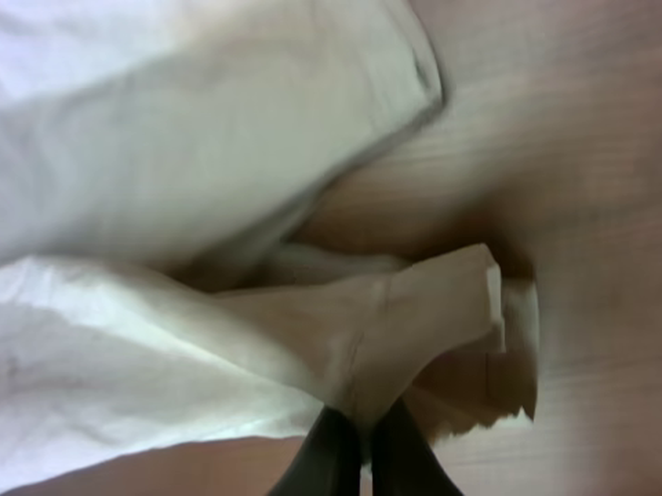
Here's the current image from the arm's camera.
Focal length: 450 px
- pixel (273, 75) vs pixel (116, 473), which is further away
= pixel (116, 473)
- Give me the range from the camera to pixel (116, 61). (Unit: inches)
= 11.8
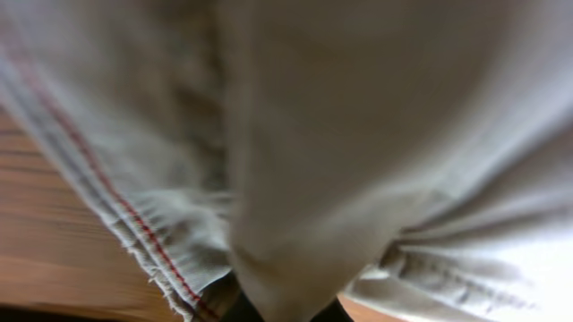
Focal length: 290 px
- pixel (62, 301) vs pixel (414, 127), which is further away
= pixel (62, 301)
- Give me the range from the camera to pixel (80, 205). (Unit: inches)
= 3.9
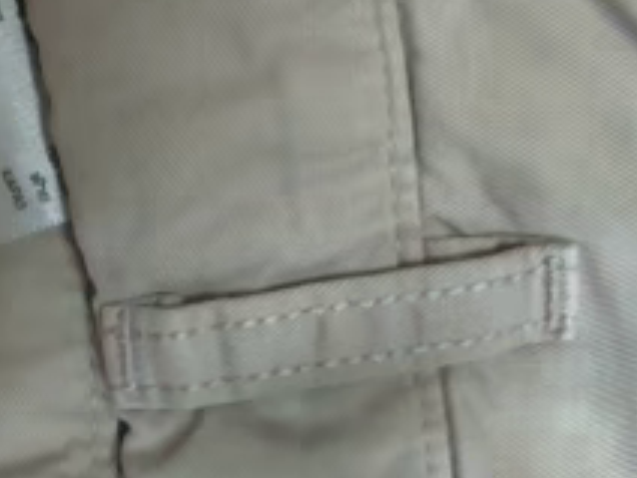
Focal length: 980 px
- pixel (635, 449) vs pixel (22, 91), which is further away
= pixel (635, 449)
- Give me the range from the camera to pixel (13, 293). (Unit: inches)
= 4.5
